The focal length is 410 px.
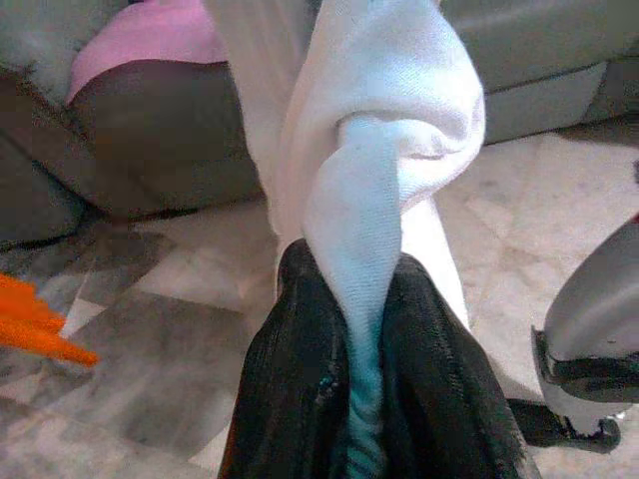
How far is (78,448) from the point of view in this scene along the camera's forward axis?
0.779m

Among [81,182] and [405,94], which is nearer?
[405,94]

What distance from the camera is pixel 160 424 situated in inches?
30.62

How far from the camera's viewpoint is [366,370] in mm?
66

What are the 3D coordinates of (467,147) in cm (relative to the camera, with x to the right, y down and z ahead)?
(3.6, -2.2, 9.9)

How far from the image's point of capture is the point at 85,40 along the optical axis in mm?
859

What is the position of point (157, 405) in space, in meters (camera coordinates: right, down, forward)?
(-0.327, 0.335, 0.800)

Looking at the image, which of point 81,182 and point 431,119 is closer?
point 431,119

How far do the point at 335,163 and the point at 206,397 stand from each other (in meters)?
0.821

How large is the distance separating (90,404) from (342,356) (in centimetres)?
95.8

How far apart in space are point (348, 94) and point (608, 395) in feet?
1.493

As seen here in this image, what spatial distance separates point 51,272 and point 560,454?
3.862 ft

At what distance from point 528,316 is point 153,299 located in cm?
80.8

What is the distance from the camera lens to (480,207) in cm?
94.3

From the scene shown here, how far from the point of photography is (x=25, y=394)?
2.822 ft

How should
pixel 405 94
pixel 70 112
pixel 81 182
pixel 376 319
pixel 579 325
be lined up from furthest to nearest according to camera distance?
pixel 81 182 → pixel 70 112 → pixel 579 325 → pixel 405 94 → pixel 376 319

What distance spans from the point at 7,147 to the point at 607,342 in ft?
3.574

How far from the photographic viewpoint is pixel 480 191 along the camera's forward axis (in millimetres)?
971

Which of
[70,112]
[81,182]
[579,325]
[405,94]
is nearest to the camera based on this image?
[405,94]

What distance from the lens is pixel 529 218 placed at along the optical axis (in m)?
0.905

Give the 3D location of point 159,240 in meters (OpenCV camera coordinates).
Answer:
(-0.421, 0.008, 1.046)

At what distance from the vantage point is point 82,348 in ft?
2.716

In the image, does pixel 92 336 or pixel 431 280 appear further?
pixel 92 336
